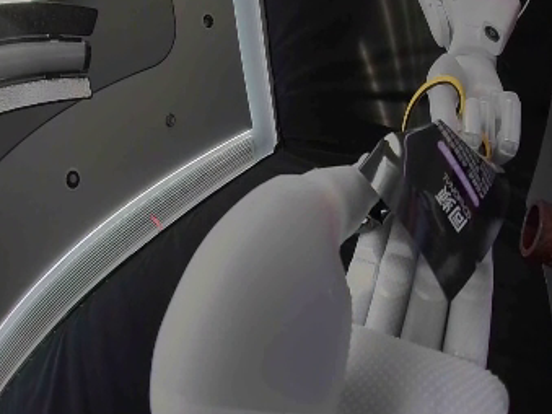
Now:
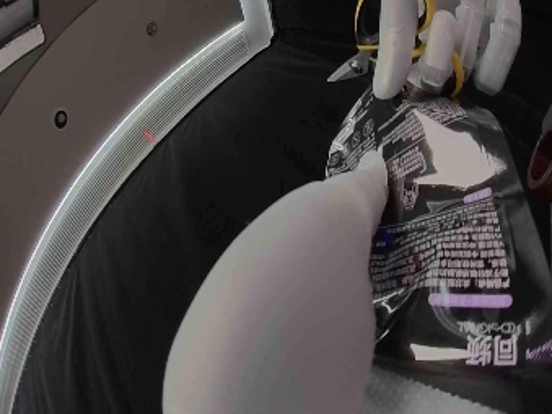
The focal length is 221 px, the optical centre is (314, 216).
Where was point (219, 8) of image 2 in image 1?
[230, 114]
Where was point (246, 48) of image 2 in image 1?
[252, 153]
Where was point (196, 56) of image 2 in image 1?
[207, 154]
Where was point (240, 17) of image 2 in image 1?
[248, 124]
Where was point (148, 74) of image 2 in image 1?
[162, 161]
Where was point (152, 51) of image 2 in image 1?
[167, 140]
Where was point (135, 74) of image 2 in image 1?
[150, 158]
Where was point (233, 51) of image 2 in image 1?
[240, 155]
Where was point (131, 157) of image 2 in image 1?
[135, 237]
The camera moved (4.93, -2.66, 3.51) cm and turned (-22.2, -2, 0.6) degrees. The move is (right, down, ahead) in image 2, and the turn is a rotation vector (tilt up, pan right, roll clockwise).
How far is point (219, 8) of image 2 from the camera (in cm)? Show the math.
Same point in image 1: (230, 114)
Lens distortion: too large to triangulate
Depth by eye ~ 106.9 cm
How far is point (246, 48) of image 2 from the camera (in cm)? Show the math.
Same point in image 1: (252, 153)
Lens distortion: too large to triangulate
Depth by eye ~ 134.7 cm
